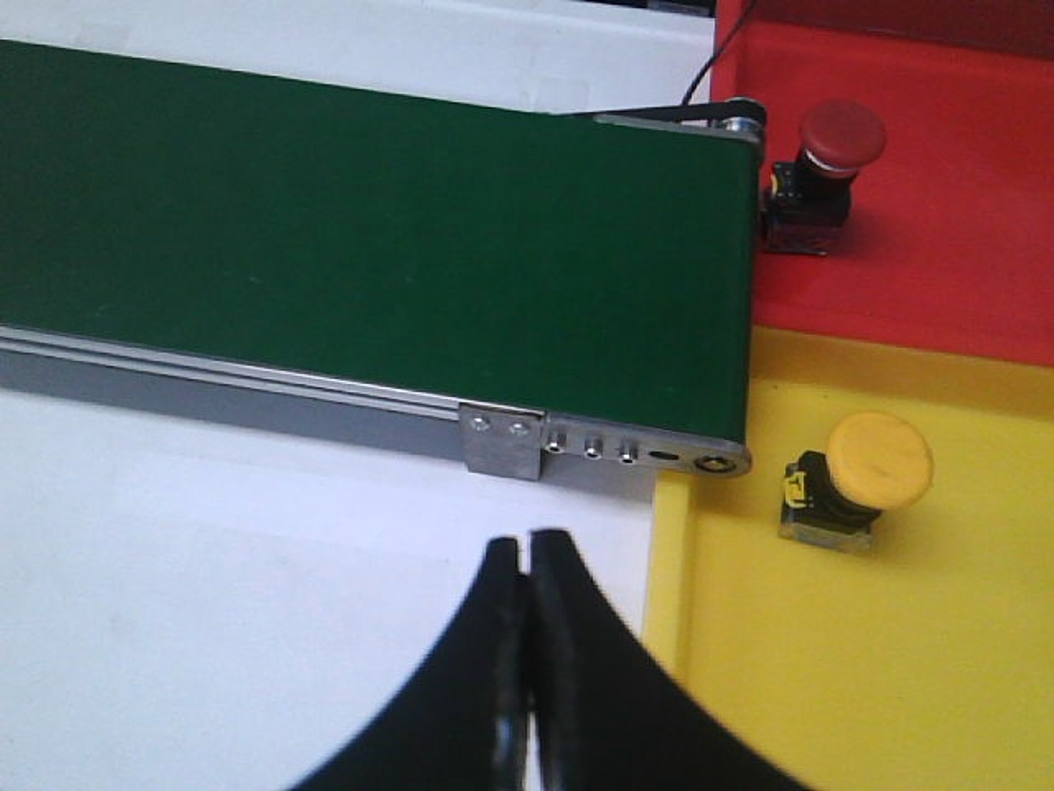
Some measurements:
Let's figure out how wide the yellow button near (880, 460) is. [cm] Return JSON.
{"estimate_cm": 3.6}
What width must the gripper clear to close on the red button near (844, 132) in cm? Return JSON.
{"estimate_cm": 3.6}
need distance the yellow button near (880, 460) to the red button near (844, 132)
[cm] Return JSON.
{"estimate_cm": 15.5}
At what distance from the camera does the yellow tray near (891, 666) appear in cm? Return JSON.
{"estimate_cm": 33.4}
